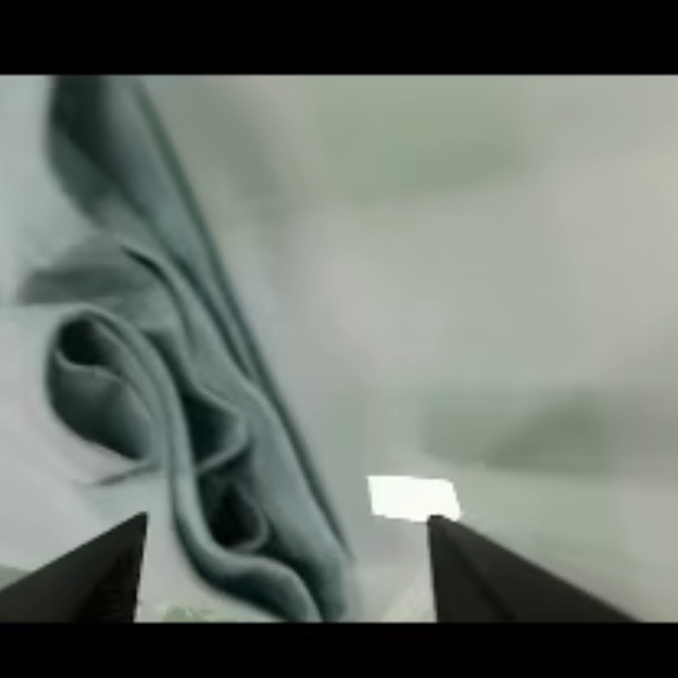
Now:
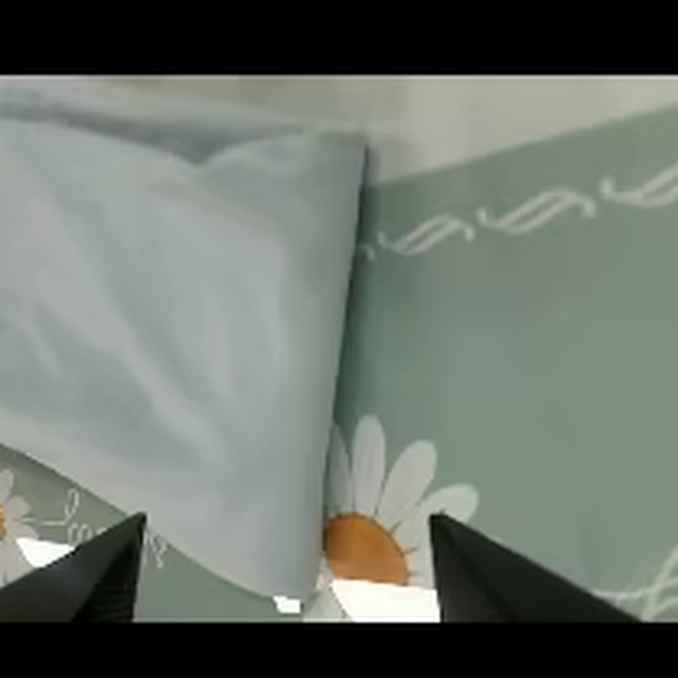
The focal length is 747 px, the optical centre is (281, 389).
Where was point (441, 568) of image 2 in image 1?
on the gripper
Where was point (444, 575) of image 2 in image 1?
on the gripper
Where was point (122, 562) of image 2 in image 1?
on the gripper
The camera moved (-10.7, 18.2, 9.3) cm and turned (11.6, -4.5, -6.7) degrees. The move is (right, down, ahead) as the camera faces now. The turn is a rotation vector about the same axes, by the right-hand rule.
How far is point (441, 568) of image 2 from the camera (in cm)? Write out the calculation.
Match in image 1: it moves with the camera, so can't triangulate
Depth by eye: about 18.5 cm
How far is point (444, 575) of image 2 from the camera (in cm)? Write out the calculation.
Match in image 1: it moves with the camera, so can't triangulate
Depth by eye: about 18.3 cm
